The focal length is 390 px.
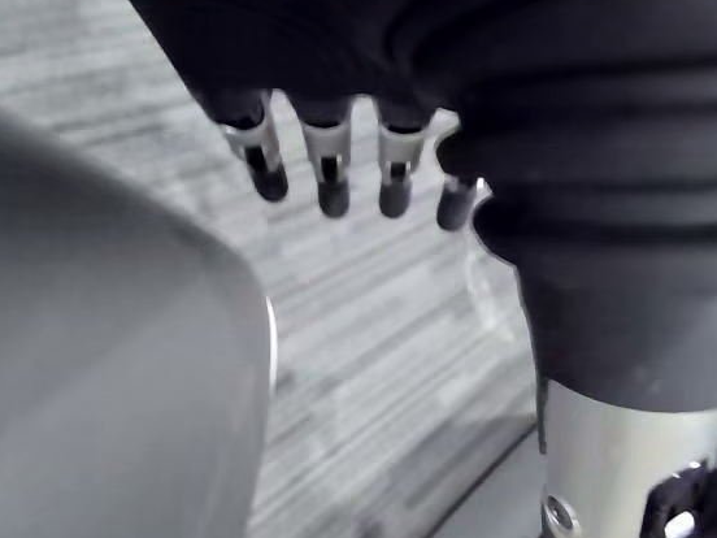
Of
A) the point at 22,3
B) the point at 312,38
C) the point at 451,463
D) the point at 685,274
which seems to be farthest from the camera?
the point at 451,463

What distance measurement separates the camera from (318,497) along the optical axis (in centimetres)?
60.4

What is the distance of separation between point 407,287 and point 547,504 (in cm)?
61.8

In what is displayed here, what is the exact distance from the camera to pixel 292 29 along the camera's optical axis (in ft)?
0.217

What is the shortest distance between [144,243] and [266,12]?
0.128 m

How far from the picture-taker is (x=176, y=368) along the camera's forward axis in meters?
0.144

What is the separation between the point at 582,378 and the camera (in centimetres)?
6.6

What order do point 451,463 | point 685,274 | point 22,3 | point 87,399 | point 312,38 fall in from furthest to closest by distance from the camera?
point 451,463 > point 22,3 > point 87,399 > point 312,38 > point 685,274

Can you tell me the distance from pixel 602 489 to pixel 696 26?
0.371ft

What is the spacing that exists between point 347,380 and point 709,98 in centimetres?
65.8

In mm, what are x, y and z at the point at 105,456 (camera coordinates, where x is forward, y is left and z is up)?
(117, 76, -57)

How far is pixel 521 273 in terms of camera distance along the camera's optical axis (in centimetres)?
5.9

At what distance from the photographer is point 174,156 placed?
0.604m

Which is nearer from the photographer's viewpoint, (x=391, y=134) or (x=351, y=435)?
(x=391, y=134)

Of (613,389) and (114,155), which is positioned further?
(114,155)

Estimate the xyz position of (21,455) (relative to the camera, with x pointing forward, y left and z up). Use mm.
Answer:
(146, 128, -71)

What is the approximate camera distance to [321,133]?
0.143 meters

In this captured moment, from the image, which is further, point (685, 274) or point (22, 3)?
point (22, 3)

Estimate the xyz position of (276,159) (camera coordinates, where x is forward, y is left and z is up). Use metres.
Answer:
(0.168, 0.035, 0.046)

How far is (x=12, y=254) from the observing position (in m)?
0.127

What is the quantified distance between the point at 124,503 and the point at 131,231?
0.331ft

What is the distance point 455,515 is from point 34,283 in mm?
744

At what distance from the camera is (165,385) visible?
13.8cm
